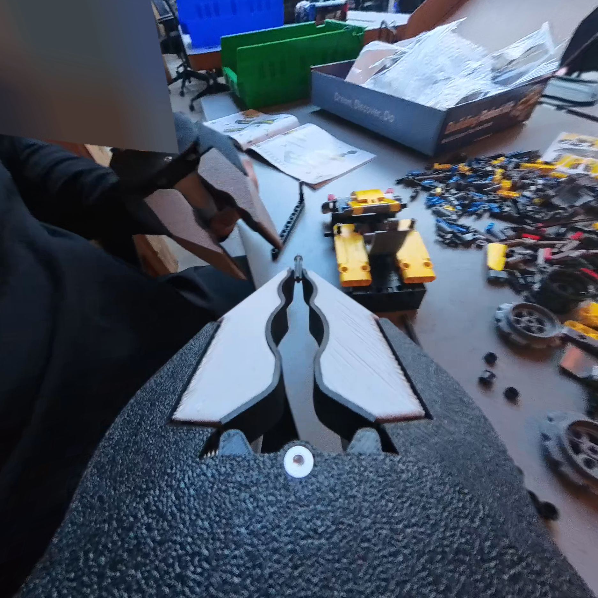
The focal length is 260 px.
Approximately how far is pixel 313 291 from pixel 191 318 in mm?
228

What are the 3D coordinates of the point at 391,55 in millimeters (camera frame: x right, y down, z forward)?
(160, -418, 438)

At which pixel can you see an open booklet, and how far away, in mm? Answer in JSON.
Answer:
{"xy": [293, 147], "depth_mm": 416}

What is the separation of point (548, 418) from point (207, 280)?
38.3 centimetres

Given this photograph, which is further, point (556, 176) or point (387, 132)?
point (387, 132)

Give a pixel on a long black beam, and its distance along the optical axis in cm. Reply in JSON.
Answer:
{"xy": [290, 220], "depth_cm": 29.2}

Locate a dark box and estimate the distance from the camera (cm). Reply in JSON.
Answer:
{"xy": [425, 114], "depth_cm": 33.6}

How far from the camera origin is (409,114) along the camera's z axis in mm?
356

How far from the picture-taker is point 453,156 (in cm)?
36.2

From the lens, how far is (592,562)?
0.387ft

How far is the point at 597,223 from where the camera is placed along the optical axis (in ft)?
0.81

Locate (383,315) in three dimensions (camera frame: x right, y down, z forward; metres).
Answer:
(0.070, 0.013, 0.212)

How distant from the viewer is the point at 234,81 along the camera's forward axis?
21.43 inches

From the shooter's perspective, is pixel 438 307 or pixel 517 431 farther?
pixel 438 307

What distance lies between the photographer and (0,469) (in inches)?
4.96

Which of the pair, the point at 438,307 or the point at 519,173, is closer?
the point at 438,307

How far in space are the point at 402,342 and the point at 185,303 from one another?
28.1cm

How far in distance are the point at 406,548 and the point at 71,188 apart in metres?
0.41

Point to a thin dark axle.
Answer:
[297, 264]

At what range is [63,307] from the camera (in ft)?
0.61

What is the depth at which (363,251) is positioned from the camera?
0.21m
